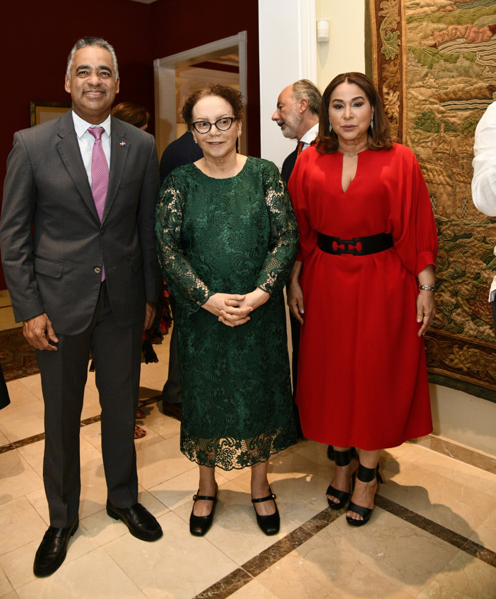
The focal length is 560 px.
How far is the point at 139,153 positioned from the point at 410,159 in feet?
3.34

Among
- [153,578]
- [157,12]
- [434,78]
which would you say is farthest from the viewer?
[157,12]

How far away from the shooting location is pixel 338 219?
2150mm

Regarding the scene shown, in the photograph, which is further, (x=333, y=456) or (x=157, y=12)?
(x=157, y=12)

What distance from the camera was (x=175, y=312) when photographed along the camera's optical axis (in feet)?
7.81

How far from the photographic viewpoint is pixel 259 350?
2127mm

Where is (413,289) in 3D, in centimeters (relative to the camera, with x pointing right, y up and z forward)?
(66, 4, 221)

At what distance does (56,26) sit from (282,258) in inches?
202

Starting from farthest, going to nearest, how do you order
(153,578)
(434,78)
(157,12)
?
(157,12) > (434,78) > (153,578)

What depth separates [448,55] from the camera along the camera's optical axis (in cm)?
254

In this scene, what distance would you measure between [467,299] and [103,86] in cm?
189

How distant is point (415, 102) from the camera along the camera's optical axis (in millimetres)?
2699

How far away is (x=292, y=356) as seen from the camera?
286cm

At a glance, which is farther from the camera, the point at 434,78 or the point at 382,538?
the point at 434,78

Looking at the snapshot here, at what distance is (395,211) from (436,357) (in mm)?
1074

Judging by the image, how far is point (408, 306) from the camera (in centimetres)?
221

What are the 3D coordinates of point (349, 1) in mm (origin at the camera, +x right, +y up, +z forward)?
(518, 1514, 2836)

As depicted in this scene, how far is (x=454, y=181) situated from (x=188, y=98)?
4.41 ft

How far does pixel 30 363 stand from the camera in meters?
4.36

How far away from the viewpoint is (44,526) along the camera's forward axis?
2.34 meters

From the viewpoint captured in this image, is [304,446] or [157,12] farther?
[157,12]

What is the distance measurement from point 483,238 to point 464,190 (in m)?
0.24

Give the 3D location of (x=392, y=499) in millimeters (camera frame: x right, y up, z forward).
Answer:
(644, -889, 2480)
